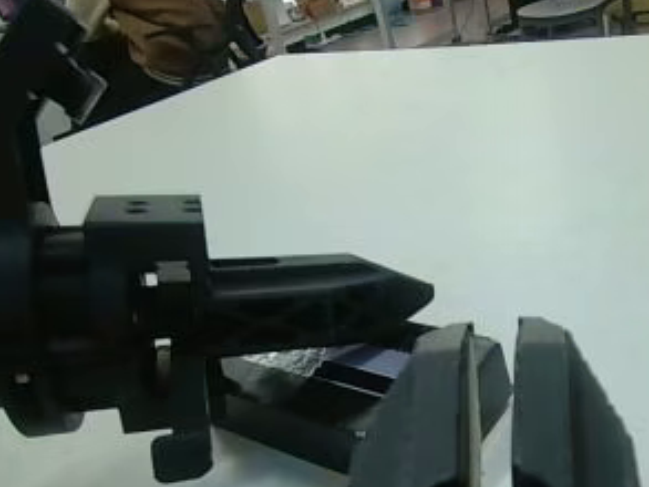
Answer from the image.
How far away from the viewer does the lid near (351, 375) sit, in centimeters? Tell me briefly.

Approximately 24.6 centimetres.

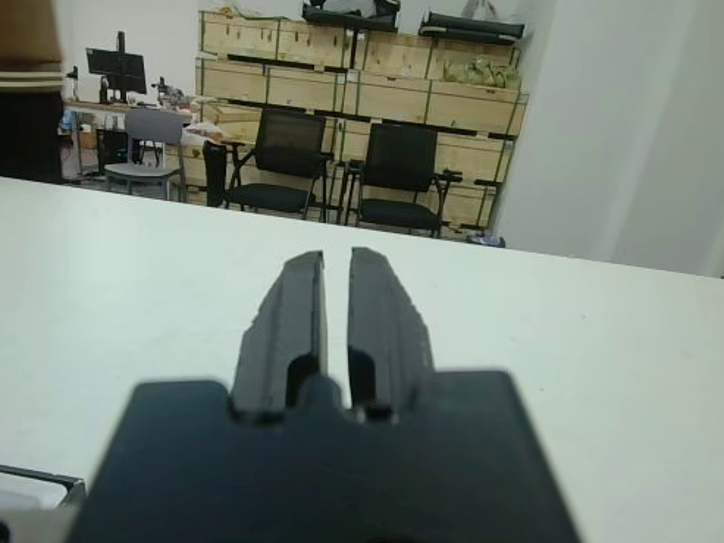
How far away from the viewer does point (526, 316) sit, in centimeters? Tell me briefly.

Approximately 45.1 centimetres.

